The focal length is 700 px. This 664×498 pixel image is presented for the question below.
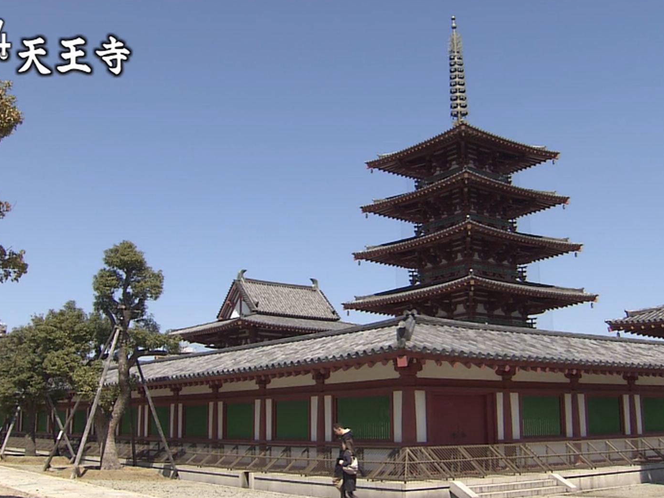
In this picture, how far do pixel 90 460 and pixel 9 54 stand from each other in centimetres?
2256

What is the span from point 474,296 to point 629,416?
8.72 metres

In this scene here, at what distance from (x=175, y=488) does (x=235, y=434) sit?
154 inches

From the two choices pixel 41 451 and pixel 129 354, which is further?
pixel 41 451

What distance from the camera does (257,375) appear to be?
74.3 ft

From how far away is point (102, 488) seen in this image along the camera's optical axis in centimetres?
2136

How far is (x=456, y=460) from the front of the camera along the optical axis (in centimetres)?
1866

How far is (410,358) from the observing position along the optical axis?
1756 cm

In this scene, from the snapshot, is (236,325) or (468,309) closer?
(468,309)

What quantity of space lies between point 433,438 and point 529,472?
3.20 m

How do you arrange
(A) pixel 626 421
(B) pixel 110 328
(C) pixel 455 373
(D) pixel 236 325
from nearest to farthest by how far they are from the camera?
1. (C) pixel 455 373
2. (A) pixel 626 421
3. (B) pixel 110 328
4. (D) pixel 236 325

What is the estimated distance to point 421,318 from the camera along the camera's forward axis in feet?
68.7

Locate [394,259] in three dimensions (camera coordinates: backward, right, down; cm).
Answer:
(-3573, 317, 51)

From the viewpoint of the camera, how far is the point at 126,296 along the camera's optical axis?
87.6 ft

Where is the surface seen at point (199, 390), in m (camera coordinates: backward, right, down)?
(-28.20, -5.34, 5.68)

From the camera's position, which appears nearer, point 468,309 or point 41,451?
point 468,309

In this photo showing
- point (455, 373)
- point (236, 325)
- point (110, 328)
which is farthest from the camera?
point (236, 325)

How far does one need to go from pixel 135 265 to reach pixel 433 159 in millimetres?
15807

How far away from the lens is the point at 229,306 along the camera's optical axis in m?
42.7

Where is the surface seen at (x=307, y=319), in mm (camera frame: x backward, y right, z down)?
(-43154, -1507, 4308)

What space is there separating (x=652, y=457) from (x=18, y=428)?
38.5 metres

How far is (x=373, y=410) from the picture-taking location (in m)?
19.8

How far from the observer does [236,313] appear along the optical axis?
41.9 meters
